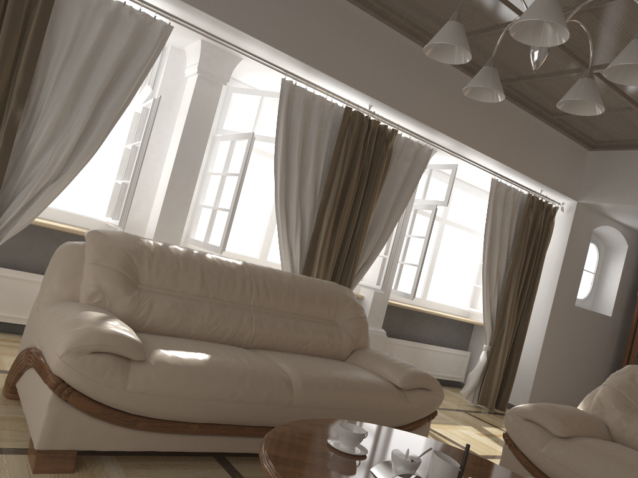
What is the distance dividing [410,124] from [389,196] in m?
0.63

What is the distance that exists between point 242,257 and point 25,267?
66.8 inches

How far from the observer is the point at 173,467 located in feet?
7.74

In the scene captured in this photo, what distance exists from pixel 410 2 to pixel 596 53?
135 cm

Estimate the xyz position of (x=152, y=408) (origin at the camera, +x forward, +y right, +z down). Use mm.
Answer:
(2199, -661, 676)

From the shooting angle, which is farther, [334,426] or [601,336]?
[601,336]

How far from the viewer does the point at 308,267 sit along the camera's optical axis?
4142 millimetres

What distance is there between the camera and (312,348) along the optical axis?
128 inches

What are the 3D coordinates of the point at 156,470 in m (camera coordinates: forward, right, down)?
(2.29, -0.67, 0.96)

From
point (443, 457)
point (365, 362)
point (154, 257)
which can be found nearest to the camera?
point (443, 457)

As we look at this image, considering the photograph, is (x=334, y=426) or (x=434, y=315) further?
(x=434, y=315)

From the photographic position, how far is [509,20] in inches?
146

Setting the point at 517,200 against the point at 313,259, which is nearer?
the point at 313,259

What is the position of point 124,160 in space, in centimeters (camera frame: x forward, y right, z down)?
(414, -145, -59)

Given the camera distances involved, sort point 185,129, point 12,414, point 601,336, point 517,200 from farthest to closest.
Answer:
point 601,336 > point 517,200 > point 185,129 > point 12,414

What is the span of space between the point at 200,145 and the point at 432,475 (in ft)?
9.87

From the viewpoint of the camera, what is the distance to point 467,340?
6.44 m

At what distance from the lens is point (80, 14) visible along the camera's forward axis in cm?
315

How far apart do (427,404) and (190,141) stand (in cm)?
240

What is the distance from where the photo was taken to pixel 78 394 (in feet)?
6.76

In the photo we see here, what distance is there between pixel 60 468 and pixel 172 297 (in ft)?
3.13

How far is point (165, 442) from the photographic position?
2.29 m

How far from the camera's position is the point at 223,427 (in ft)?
7.92
